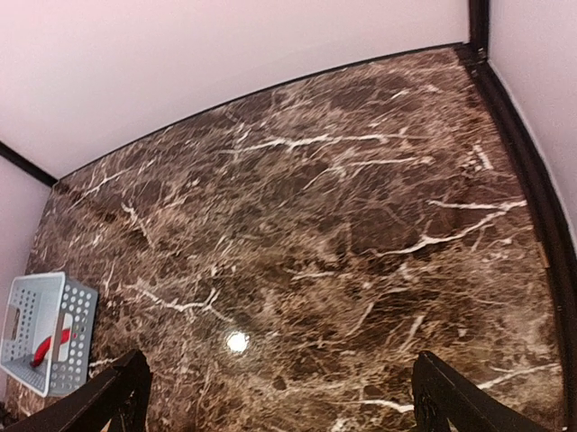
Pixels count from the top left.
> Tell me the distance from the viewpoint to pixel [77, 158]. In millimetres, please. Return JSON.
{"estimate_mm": 735}
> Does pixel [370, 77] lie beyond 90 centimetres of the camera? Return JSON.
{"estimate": false}
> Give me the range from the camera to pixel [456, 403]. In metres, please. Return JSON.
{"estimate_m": 0.063}
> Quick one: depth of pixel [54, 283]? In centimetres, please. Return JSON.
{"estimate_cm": 47.3}
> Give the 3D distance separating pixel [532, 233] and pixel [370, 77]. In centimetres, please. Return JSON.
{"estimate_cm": 32.4}
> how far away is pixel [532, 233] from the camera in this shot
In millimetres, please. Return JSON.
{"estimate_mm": 250}
